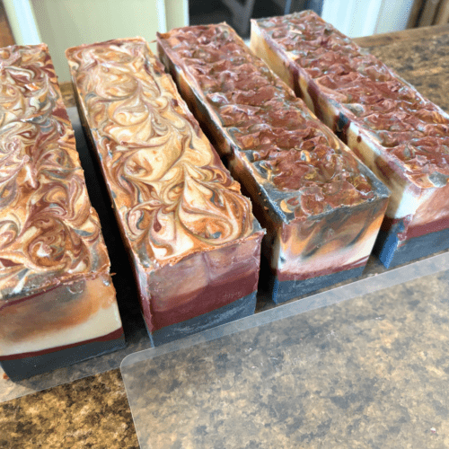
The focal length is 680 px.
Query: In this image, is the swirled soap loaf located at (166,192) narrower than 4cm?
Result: nope
